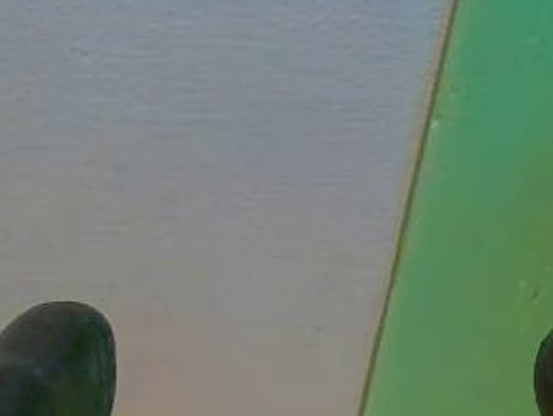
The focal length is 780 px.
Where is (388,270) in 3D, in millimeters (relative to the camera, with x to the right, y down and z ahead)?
(43, 24, 300)

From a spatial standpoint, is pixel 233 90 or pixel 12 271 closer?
pixel 233 90

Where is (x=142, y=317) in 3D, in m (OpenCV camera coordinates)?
(-0.056, 0.046, 0.323)

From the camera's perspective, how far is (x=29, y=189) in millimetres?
283

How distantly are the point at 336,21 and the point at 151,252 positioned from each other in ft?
0.382

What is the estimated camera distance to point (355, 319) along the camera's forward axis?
1.047 feet

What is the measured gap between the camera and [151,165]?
0.900 ft

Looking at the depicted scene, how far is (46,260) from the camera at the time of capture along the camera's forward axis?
305 millimetres

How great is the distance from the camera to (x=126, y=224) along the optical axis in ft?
0.958

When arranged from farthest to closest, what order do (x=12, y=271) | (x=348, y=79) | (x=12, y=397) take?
1. (x=12, y=271)
2. (x=348, y=79)
3. (x=12, y=397)

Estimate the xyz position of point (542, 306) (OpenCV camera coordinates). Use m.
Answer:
(0.103, 0.038, 0.300)

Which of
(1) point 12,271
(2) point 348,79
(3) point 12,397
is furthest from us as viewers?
(1) point 12,271

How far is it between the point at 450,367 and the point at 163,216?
0.138 meters

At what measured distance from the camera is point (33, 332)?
0.277 feet

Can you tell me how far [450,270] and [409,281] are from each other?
0.016 metres

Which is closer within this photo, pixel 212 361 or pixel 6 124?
pixel 6 124

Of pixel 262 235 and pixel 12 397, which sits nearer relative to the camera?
pixel 12 397

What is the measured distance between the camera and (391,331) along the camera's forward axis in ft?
1.030

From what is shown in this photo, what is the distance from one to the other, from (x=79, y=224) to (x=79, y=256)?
0.016m

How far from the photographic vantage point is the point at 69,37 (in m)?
0.245

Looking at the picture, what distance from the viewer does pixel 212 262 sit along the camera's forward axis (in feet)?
0.992

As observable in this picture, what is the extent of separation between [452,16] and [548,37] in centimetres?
2.9

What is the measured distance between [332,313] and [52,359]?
0.801 feet
